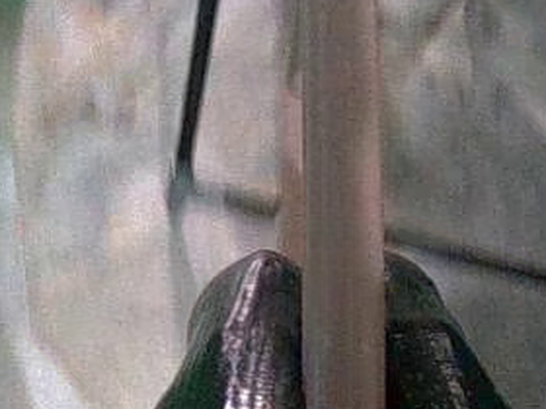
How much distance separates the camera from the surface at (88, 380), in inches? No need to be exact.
Approx. 28 inches.
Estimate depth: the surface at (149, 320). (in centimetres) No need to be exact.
Approx. 73 centimetres.
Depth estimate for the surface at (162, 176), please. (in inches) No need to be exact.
Approx. 32 inches.
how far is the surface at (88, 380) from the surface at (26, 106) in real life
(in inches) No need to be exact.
Approx. 12 inches.
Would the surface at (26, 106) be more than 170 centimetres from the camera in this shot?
No.
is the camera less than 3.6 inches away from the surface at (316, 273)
Yes.
